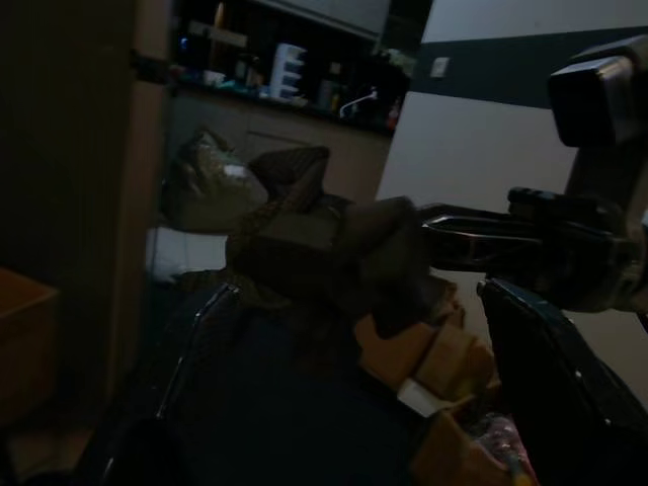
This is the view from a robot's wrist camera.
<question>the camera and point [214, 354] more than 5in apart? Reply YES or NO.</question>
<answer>NO</answer>
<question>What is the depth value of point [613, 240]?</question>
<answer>6.7in</answer>
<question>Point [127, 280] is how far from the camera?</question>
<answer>33.4in</answer>
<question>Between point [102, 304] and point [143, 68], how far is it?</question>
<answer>18.6in</answer>
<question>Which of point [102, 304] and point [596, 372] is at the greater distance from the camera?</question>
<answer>Point [102, 304]</answer>
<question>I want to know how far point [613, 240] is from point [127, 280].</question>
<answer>34.1in</answer>
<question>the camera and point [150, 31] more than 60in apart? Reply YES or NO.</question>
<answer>NO</answer>
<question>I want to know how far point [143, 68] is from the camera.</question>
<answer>29.8in</answer>
